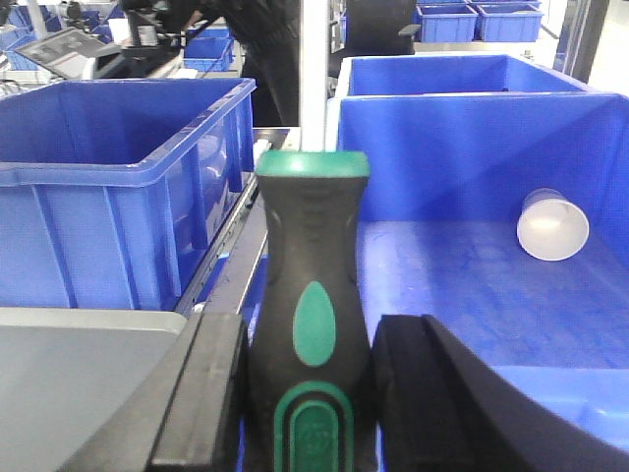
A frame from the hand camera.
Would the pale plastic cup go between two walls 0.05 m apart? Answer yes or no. no
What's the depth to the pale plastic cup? 0.558 m
